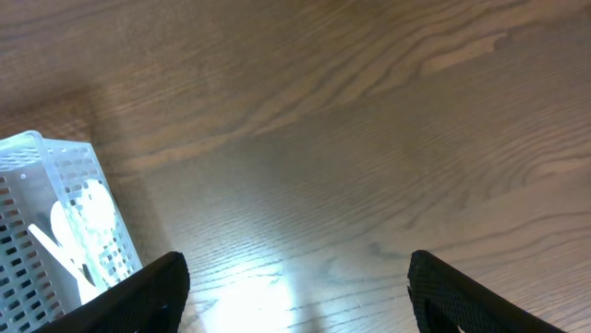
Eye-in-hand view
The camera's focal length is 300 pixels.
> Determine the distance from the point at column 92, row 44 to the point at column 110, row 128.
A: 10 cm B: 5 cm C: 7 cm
A
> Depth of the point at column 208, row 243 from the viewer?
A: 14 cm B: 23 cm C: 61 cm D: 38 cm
D
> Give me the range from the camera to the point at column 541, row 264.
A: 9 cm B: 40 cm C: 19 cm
B
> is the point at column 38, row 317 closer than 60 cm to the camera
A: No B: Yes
B
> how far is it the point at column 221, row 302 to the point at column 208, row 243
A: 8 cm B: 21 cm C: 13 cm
A
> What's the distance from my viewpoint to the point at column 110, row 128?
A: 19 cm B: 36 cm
B
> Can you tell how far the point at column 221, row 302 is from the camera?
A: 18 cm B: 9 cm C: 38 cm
C
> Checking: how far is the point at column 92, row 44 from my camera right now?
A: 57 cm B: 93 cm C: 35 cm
C
